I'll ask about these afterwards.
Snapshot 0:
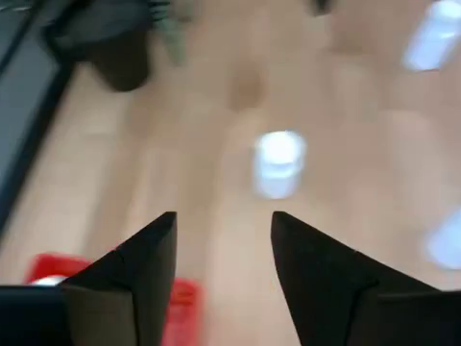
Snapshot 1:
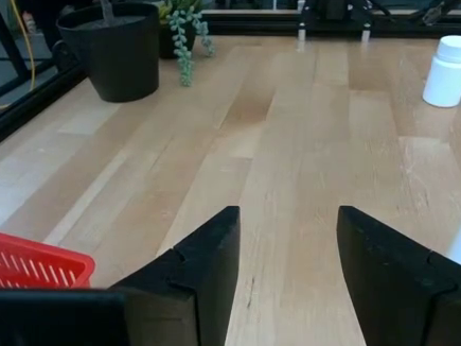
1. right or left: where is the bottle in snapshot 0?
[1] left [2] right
2
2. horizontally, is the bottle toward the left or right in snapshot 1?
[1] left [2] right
2
